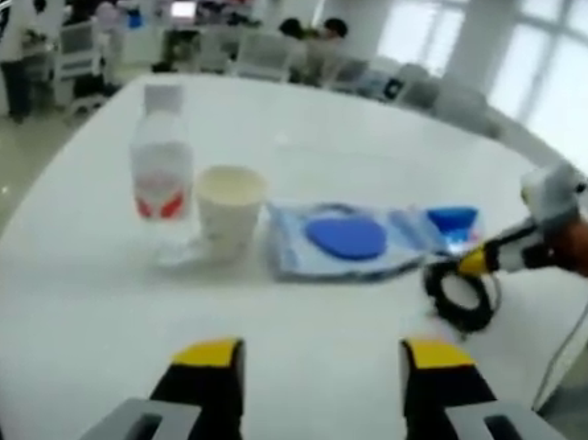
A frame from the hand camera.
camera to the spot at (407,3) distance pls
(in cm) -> 302.9 centimeters
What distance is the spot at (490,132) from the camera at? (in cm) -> 216.0 centimeters
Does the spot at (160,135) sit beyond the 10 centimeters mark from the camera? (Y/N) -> Y
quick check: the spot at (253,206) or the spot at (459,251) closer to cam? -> the spot at (253,206)
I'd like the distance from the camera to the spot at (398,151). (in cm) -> 67.6 centimeters
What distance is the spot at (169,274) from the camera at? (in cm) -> 25.6 centimeters
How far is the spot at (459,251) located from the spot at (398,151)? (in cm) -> 37.7 centimeters
